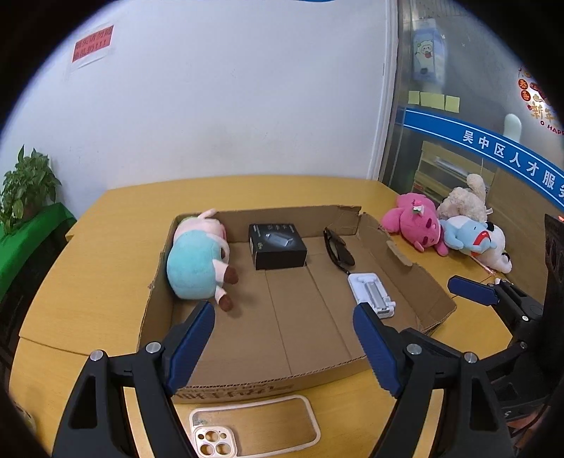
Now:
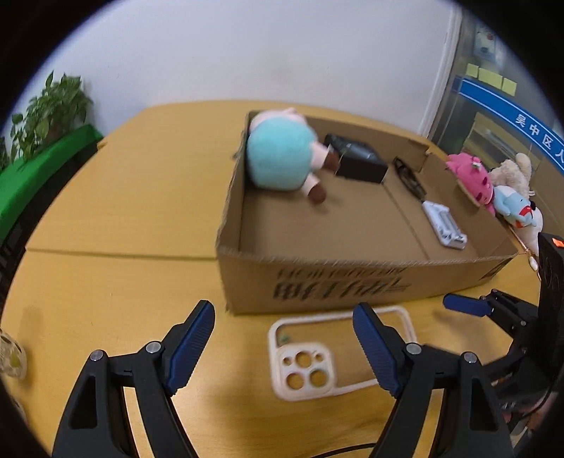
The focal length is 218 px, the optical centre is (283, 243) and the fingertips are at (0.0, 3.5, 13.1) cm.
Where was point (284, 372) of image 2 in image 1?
[198, 443]
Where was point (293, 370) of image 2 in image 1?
[205, 442]
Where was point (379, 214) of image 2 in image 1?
[293, 305]
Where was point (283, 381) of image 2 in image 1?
[198, 449]
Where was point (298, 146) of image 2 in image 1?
[200, 266]
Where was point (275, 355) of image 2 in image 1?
[193, 432]
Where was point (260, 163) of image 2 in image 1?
[175, 282]
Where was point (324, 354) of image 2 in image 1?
[227, 433]
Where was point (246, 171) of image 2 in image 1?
[169, 286]
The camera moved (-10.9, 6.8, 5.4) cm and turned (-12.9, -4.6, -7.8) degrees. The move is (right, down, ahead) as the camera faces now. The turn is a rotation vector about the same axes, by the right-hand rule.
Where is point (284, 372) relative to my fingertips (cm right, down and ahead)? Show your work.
In image 1: (198, 443)
Lens distortion: too large to triangulate
Depth by eye ≈ 15.2 cm
Right of the camera ≈ 0.1 cm
Down from the camera ≈ 10.3 cm
From the fingertips = (right, down, depth) - fingertips = (0.1, 10.3, 15.2) - (0.0, 3.5, 13.1) = (0.1, 6.8, 2.1) cm
If I closed now, would that point be between the fingertips? no
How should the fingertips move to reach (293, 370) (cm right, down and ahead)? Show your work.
In image 1: (205, 442)
Lens distortion: too large to triangulate
Depth by eye ≈ 15.4 cm
Right of the camera ≈ 0.8 cm
Down from the camera ≈ 10.2 cm
From the fingertips = (right, down, depth) - fingertips = (0.8, 10.2, 15.4) - (0.0, 3.5, 13.1) = (0.8, 6.7, 2.3) cm
If I closed now, would that point be between the fingertips? no
